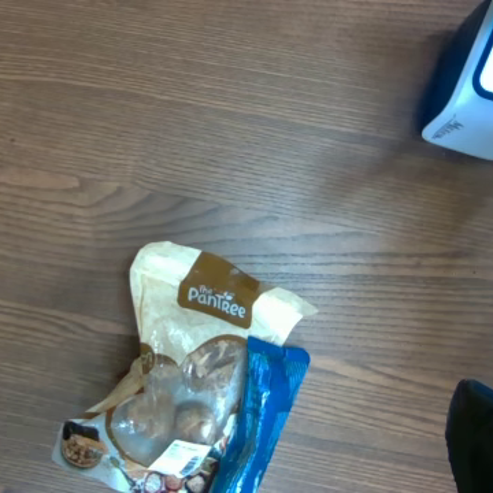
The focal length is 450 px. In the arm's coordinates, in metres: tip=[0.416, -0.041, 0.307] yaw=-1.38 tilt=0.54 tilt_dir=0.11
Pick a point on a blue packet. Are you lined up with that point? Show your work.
Blue packet: at (278, 363)
Where the gripper would land: (188, 318)
Gap right in the image ≈ 0.077 m
Gap up in the image ≈ -0.038 m
Image right, in the arm's axes = (cos(yaw), sin(yaw)) = (cos(-1.38), sin(-1.38)) = (0.190, -0.982)
Image up, in the arm's axes = (-sin(yaw), cos(yaw)) = (0.982, 0.190)
Move = gap right × image right + gap up × image up = 0.077 × (0.190, -0.982) + (-0.038) × (0.982, 0.190) = (-0.023, -0.083) m
Goal = tip + move = (0.416, -0.041) + (-0.023, -0.083) = (0.393, -0.124) m
Length of the move = √((-0.023)² + (-0.083)²) = 0.086 m
Lined up (within 0.02 m)? 0.086 ≥ 0.02, so no
